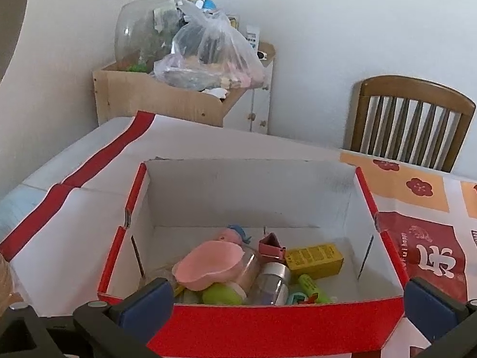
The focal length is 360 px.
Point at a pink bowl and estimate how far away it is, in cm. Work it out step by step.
Position in the image: (214, 261)
Edges: (174, 276), (243, 252)
Span in the image = √((243 - 174)² + (276 - 252)²) = 73 px
Actual span ≈ 7.8 cm
Depth = focal length · actual span / span in the image = 360 · 7.8 / 73 = 38.5 cm
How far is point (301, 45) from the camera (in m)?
1.204
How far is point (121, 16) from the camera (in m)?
0.672
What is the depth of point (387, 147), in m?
1.326
